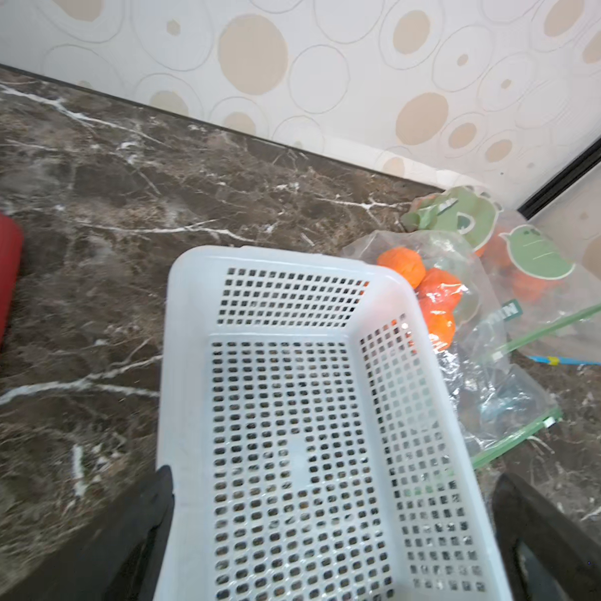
From the jaws, how far left or right is the white basket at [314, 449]?

left 1.6 centimetres

How far away along the pointing direction is the white basket from the gripper fingertips?

roughly 19.5 centimetres

